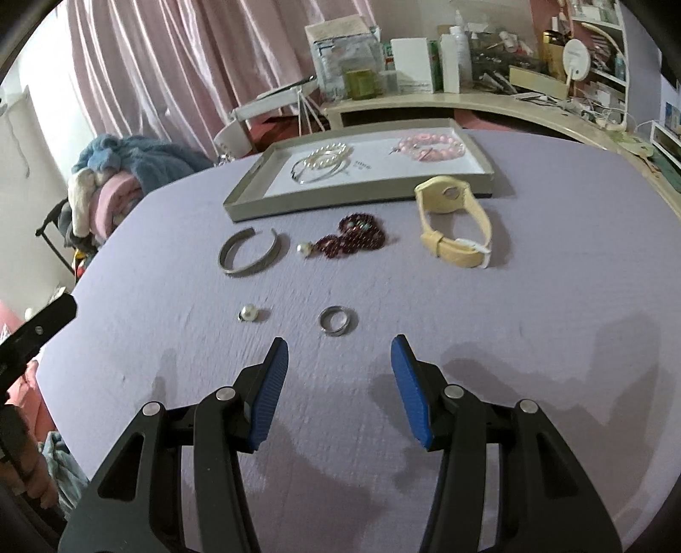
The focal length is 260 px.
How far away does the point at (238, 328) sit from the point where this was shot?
19.3 centimeters
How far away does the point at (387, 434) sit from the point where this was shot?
12.2 centimeters
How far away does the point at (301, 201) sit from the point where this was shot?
26.3 centimeters
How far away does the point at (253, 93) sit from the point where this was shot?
88.9 centimeters
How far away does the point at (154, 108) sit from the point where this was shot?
87.3 centimeters
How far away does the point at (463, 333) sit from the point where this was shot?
14.9 centimeters
